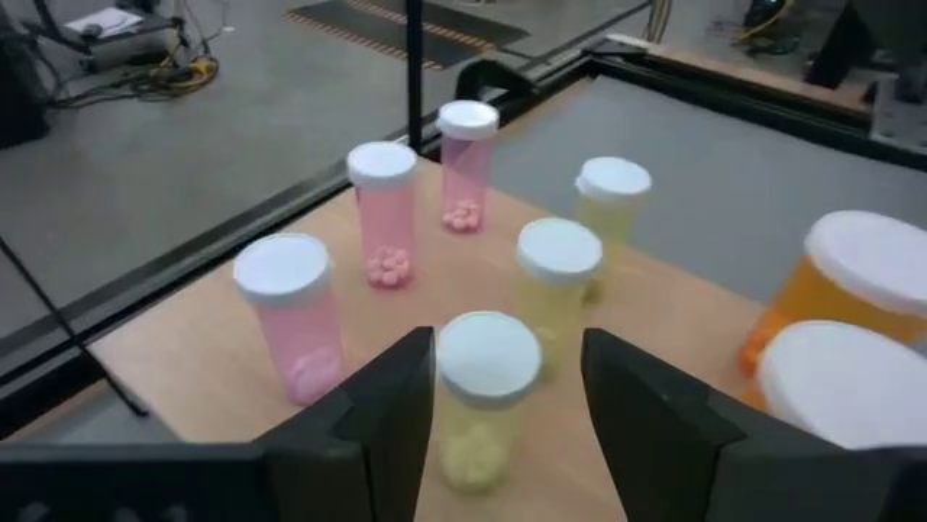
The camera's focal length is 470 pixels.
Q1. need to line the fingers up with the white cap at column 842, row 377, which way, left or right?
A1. right

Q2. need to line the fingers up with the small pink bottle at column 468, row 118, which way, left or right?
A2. left

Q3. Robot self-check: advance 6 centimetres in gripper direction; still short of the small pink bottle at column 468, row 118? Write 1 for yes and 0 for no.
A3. 1

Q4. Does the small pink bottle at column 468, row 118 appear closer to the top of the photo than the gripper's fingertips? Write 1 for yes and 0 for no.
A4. 1

